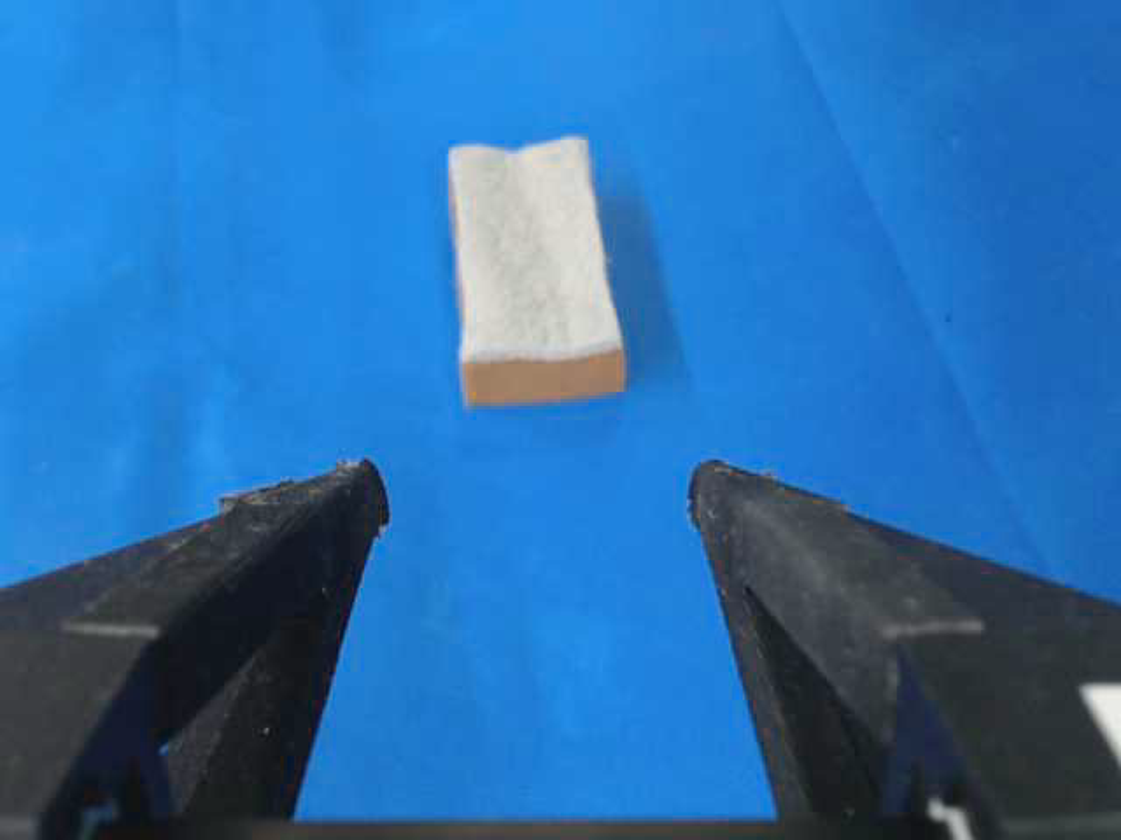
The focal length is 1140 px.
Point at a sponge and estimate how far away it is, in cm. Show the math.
Pixel: (538, 340)
Opposite edges: (458, 277), (605, 265)
Span in the image = sqrt((605 - 458)^2 + (277 - 265)^2) = 147 px
Actual span: about 5.3 cm
Depth = focal length * actual span / span in the image = 1140 * 5.3 / 147 = 41.1 cm
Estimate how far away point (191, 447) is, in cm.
39.6
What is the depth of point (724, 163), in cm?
46.9
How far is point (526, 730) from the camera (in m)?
0.335
